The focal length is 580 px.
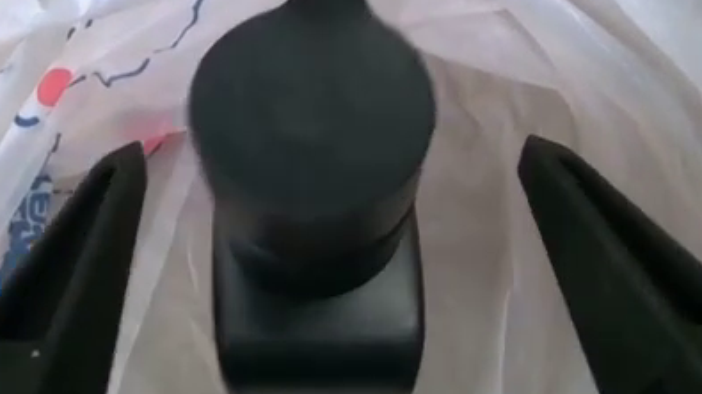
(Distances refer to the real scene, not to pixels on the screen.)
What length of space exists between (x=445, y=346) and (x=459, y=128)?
73 millimetres

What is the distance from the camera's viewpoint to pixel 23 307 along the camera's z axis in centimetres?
8.1

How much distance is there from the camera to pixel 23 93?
5.89 inches

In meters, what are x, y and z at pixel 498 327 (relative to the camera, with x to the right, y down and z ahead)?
(0.041, 0.037, 0.170)

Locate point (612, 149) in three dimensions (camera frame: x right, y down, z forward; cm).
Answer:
(7.3, -1.3, 17.3)

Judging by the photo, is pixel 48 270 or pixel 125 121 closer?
pixel 48 270

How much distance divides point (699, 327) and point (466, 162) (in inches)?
4.53

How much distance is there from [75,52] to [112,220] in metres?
0.080

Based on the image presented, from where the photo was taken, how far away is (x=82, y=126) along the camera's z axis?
6.81 inches

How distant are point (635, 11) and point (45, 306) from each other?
0.498ft

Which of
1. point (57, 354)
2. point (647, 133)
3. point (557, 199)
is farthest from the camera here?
point (647, 133)

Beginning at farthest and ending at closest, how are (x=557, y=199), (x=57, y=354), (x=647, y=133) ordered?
1. (x=647, y=133)
2. (x=557, y=199)
3. (x=57, y=354)

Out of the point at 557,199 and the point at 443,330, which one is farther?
the point at 443,330

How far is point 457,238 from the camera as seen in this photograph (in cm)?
18.4

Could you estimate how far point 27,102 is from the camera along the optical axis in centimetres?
15.3

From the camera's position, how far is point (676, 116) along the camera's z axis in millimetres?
156

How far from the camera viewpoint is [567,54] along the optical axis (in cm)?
17.3

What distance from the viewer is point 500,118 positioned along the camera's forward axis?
194mm

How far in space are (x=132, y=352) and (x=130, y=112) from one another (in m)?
0.079

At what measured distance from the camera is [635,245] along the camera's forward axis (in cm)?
10.0

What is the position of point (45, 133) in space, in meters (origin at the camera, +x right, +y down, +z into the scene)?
(-0.092, -0.019, 0.164)

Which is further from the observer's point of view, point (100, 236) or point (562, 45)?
point (562, 45)

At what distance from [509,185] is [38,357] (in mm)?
150
